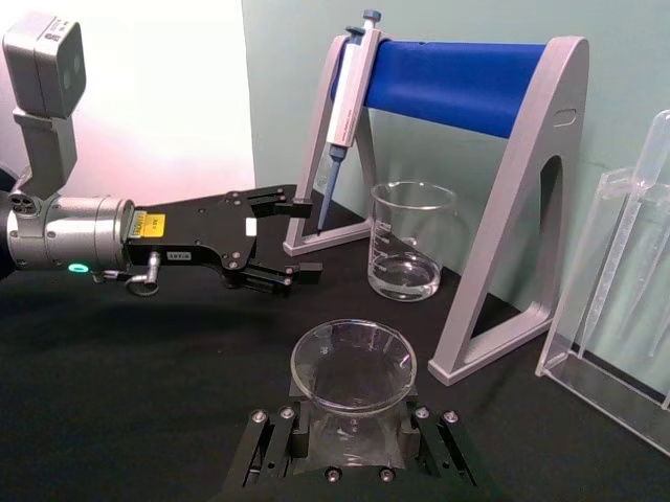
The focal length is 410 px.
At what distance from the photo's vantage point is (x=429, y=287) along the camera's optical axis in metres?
0.474

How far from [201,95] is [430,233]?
720 millimetres

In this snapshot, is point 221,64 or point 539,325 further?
point 221,64

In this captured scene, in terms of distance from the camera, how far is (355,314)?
17.59 inches

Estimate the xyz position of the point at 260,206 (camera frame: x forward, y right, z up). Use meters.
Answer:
(0.363, -0.064, 0.039)

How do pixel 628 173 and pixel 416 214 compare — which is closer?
pixel 628 173

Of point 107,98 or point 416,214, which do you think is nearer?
point 416,214

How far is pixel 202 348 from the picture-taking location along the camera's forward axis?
1.278 ft

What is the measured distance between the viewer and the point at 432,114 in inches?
14.64

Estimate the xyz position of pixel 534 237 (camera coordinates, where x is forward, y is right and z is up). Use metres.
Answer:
(0.432, 0.212, 0.014)

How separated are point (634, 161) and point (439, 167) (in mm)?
223

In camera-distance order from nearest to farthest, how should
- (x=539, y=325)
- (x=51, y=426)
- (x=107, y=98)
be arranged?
1. (x=51, y=426)
2. (x=539, y=325)
3. (x=107, y=98)

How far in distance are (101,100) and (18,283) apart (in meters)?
0.518

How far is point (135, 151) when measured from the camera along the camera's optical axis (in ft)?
3.018

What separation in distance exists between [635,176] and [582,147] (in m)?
0.092

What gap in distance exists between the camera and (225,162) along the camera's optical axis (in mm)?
1024

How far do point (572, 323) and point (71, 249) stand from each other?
1.350 ft

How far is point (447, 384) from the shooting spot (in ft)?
1.161

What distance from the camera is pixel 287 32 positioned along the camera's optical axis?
29.96 inches

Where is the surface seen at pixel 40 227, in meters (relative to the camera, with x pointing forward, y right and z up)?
(0.284, -0.203, 0.016)

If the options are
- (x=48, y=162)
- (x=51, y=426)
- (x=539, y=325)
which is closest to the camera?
(x=48, y=162)

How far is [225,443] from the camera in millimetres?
297

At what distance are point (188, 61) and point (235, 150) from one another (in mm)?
221
